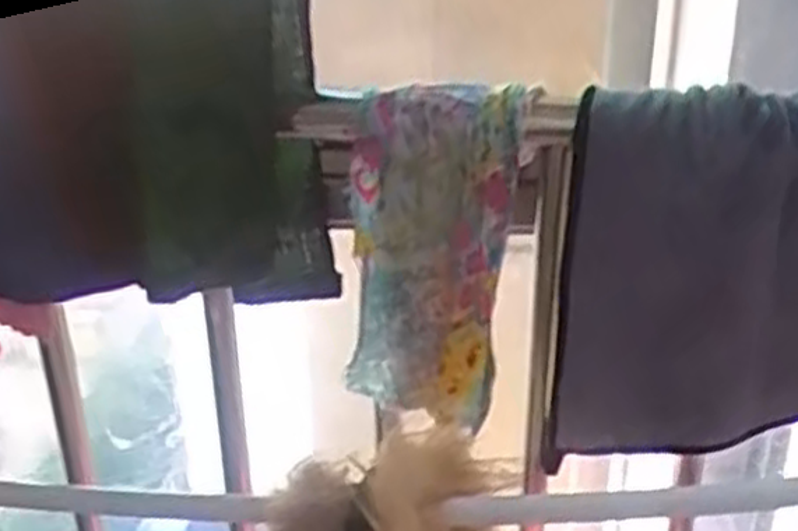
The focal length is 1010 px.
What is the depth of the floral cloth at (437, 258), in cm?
66.3
